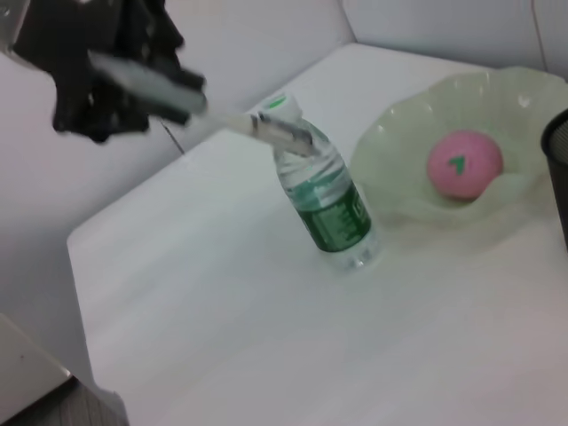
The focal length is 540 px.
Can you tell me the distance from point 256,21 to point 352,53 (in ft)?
0.56

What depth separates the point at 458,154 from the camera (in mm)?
493

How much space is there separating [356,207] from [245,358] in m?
0.17

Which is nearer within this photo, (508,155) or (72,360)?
(508,155)

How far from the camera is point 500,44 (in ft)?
2.23

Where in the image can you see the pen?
[191, 108]

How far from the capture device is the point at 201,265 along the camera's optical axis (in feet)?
2.10

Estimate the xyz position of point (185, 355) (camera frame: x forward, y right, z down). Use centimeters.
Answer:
(53.3, -10.3, 13.9)

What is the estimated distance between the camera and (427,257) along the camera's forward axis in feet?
1.60

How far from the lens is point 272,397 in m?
0.45

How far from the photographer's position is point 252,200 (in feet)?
2.31

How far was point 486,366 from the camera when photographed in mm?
384

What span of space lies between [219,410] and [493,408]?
0.22 meters

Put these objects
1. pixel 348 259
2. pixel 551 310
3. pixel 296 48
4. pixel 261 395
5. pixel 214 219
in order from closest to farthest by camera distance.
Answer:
pixel 551 310
pixel 261 395
pixel 348 259
pixel 214 219
pixel 296 48

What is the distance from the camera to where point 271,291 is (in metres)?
0.55

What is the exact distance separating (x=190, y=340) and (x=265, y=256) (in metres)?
0.12

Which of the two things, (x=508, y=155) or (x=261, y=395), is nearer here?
(x=261, y=395)

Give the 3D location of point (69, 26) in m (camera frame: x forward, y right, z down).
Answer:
(0.330, -0.134, -0.115)
